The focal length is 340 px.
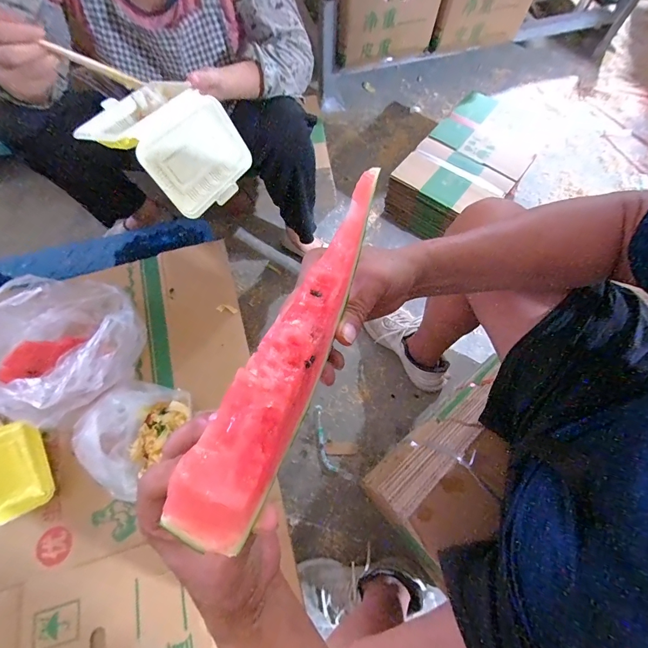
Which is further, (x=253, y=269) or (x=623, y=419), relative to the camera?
(x=253, y=269)

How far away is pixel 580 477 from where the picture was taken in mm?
383

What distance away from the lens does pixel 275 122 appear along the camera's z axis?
61.0cm

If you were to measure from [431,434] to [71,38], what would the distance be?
0.926 m

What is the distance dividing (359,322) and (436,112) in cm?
124.6

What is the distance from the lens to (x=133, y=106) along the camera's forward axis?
47.2 centimetres

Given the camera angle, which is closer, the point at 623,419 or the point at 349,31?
the point at 623,419

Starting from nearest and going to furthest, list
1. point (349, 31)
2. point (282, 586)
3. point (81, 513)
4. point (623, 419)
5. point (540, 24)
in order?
point (282, 586) → point (623, 419) → point (81, 513) → point (349, 31) → point (540, 24)

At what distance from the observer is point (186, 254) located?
2.571 ft

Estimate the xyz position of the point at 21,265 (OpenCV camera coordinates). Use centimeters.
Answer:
(-73.9, -14.2, 82.8)

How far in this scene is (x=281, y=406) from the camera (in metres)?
0.161

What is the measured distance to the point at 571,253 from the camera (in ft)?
1.184

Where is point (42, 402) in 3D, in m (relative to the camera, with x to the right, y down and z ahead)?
(-0.432, 0.121, 0.521)

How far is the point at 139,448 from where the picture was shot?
1.999 feet

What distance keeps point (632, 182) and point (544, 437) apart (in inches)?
45.43

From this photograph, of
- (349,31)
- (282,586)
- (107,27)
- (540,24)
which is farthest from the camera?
(540,24)

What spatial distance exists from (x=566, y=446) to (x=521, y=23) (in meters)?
1.510

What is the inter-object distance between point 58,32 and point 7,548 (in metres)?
0.863

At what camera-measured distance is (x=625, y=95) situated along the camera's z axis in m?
1.244

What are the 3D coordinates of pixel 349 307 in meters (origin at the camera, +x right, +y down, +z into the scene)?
(0.019, -0.012, 0.252)

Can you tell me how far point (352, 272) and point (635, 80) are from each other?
176.2 centimetres

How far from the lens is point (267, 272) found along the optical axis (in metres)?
0.947
